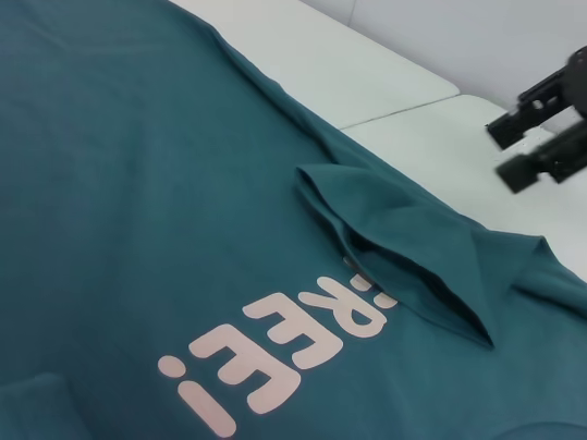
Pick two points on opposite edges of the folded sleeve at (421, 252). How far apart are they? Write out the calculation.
Actual size ≈ 14.7 cm
Edges: (308, 204), (505, 289)
Size in pixels = √((505 − 308)² + (289 − 204)²) = 215 px
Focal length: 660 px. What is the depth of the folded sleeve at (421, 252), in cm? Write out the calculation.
Depth = focal length × actual size ÷ size in pixels = 660 × 14.7 ÷ 215 = 45.1 cm
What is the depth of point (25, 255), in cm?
34.6
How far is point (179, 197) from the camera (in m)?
0.434
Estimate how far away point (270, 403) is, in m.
0.310
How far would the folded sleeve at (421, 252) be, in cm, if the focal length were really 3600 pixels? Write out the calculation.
Depth = focal length × actual size ÷ size in pixels = 3600 × 14.7 ÷ 215 = 246.1 cm
